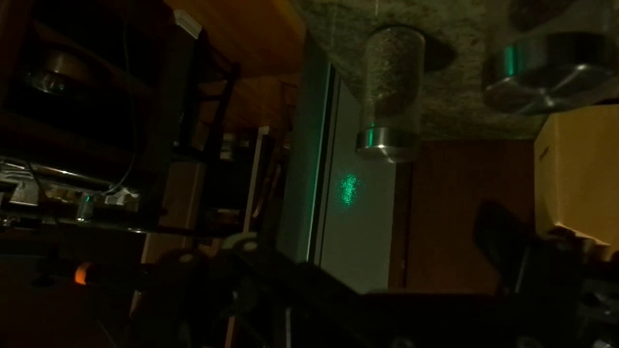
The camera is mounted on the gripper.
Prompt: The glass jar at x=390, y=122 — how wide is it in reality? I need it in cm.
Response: 3.8 centimetres.

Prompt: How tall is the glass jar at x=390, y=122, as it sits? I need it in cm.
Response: 9.0 centimetres.

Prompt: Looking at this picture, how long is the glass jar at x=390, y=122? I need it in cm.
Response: 9.3 centimetres.

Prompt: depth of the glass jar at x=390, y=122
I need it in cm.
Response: 23.1 centimetres.

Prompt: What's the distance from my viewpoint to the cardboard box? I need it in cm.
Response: 32.8 centimetres.

